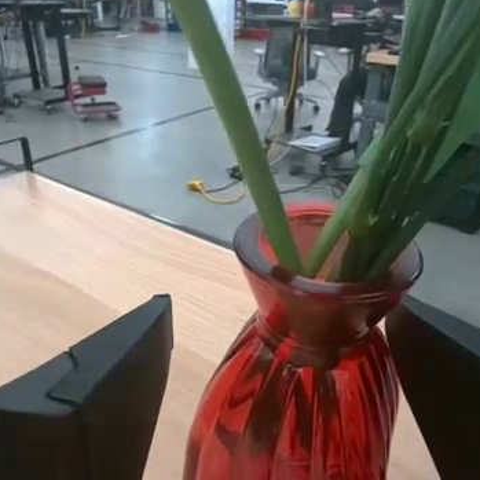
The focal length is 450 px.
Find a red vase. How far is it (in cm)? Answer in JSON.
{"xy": [299, 403], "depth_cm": 9.0}
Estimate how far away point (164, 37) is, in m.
5.990
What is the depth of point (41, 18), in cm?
418.5
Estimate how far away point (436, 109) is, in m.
0.072
